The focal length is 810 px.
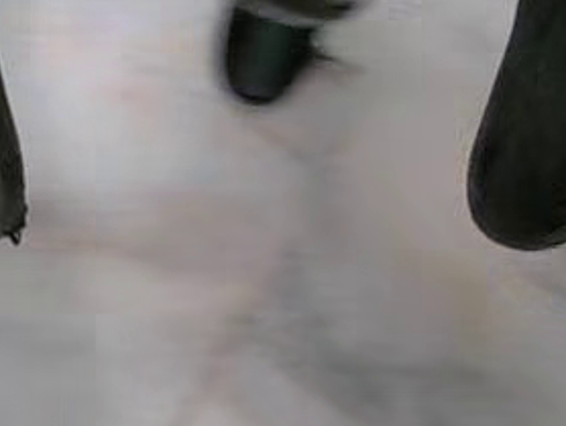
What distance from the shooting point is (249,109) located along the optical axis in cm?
59.8

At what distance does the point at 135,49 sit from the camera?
590 mm

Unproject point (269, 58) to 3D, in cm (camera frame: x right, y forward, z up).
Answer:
(-1.0, 57.8, 10.5)

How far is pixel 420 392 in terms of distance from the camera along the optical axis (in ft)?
1.970

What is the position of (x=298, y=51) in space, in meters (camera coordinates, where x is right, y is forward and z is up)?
(0.010, 0.584, 0.110)

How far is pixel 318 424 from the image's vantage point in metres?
0.591

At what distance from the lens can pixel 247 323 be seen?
59.1 centimetres

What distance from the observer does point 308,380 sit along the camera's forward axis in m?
0.593

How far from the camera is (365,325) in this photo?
1.967ft

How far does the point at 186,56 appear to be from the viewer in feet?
1.951

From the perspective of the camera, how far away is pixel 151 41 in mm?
592

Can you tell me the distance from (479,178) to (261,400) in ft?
1.650

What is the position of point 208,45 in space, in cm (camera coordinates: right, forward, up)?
(-5.3, 59.6, 11.8)
